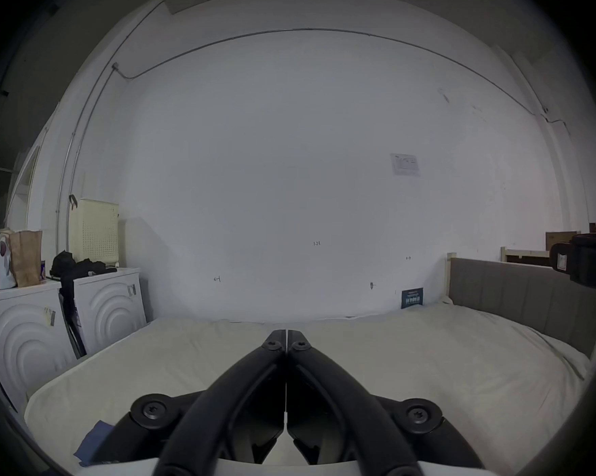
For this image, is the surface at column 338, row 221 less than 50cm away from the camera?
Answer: nope
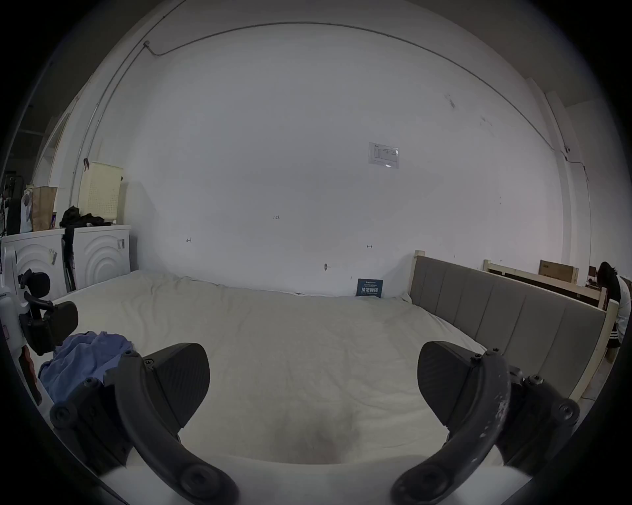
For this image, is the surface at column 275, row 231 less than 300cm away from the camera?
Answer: yep
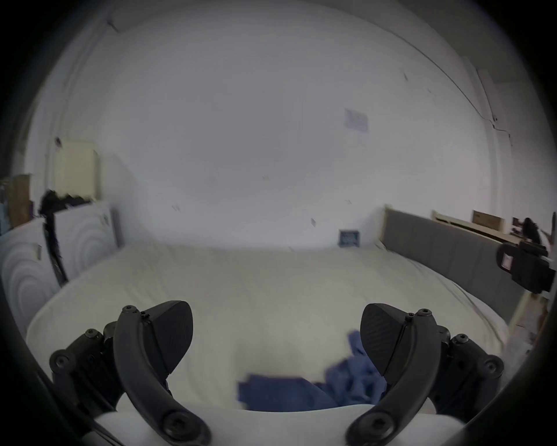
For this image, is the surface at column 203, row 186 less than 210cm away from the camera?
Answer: yep
